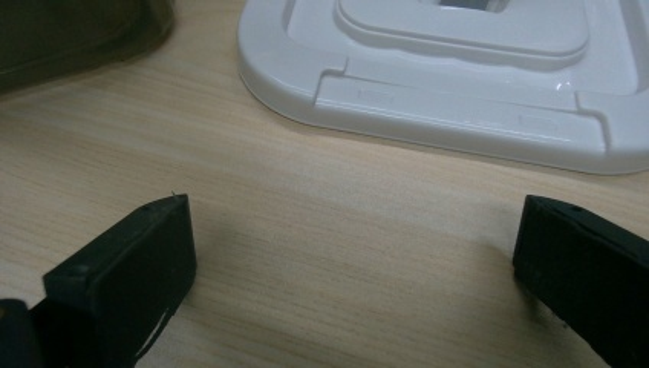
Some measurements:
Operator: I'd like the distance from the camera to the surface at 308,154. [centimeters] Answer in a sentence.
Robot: That's 11.5 centimeters.
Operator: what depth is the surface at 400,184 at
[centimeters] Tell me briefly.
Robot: Approximately 10.9 centimeters.
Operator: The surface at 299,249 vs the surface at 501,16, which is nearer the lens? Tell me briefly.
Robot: The surface at 299,249, I think.
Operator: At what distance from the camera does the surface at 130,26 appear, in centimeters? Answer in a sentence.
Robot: It's roughly 12.9 centimeters from the lens.
